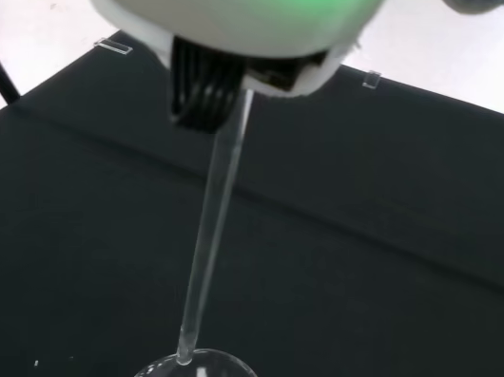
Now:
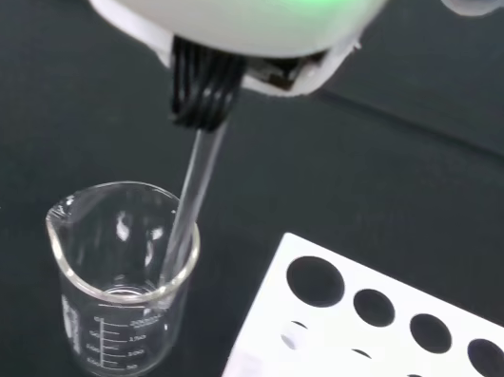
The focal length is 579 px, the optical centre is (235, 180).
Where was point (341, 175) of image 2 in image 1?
[386, 321]
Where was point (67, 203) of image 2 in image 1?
[149, 371]
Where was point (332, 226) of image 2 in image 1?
[381, 376]
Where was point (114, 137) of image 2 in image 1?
[173, 284]
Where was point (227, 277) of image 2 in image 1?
out of view
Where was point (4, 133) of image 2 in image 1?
[75, 282]
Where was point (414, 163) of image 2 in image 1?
[454, 309]
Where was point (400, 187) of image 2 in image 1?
[444, 334]
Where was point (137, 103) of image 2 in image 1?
[193, 250]
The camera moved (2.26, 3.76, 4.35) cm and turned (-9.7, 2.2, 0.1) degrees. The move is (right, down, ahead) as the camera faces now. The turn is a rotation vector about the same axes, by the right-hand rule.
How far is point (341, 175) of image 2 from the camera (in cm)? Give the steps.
Same point in image 1: (386, 321)
Lens distortion: small
Without the rotation = (386, 321) rotated by (9.7, -2.2, -0.1) degrees = (359, 219)
Shift in y = 219 - 175 = 44 px
Pixels from centre = 219 - 180 = 39 px
Depth = (focal length * move down - pixels from centre * move ahead) / shift = (579 * 3.76 - 39 * 4.35) / 44 = (2177.04 - 169.65) / 44 = 2007.39 / 44 = 45.6 cm
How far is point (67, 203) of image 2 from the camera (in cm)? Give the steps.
Same point in image 1: (149, 371)
Lens distortion: small
Without the rotation = (149, 371) rotated by (9.7, -2.2, -0.1) degrees = (130, 268)
Shift in y = 268 - 203 = 65 px
Pixels from centre = 268 - 180 = 88 px
Depth = (focal length * move down - pixels from centre * move ahead) / shift = (579 * 3.76 - 88 * 4.35) / 65 = (2177.04 - 382.8) / 65 = 1794.24 / 65 = 27.6 cm
